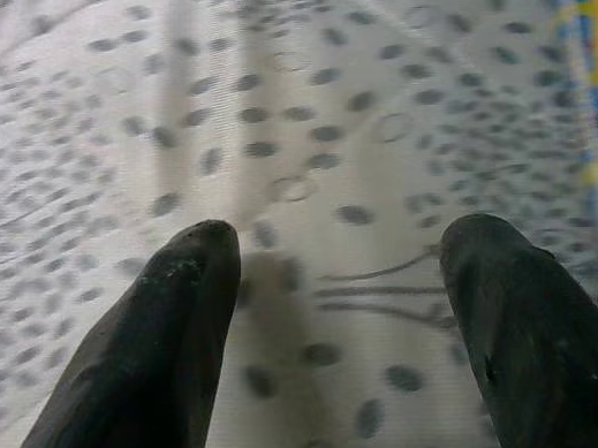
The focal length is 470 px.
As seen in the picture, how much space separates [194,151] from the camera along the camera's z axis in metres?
0.13

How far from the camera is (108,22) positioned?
157mm

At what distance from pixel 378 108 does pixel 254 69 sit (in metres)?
0.04

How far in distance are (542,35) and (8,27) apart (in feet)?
0.58

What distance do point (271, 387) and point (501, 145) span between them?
0.09m

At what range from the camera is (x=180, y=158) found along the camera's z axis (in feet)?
0.44

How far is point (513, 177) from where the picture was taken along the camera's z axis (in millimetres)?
126

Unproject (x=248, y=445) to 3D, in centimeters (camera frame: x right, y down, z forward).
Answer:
(-1.1, 4.8, 10.4)

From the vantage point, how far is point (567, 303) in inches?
2.52

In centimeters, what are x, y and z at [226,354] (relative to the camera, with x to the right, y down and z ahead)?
(-1.7, 3.0, 11.1)

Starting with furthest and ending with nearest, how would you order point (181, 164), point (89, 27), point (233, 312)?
1. point (89, 27)
2. point (181, 164)
3. point (233, 312)

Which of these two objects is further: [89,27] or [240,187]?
[89,27]

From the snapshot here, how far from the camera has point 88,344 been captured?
2.59 inches

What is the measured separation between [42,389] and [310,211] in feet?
0.25

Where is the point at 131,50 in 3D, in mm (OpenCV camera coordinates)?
(-54, -56, 152)

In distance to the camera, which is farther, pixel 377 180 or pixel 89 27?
pixel 89 27

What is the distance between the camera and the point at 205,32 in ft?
0.50

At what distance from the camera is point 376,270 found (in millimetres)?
117

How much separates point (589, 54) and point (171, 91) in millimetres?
129

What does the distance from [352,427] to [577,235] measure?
0.248ft

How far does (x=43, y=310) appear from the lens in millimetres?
120

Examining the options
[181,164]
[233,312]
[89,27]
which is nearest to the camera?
[233,312]

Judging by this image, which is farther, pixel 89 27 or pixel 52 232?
pixel 89 27
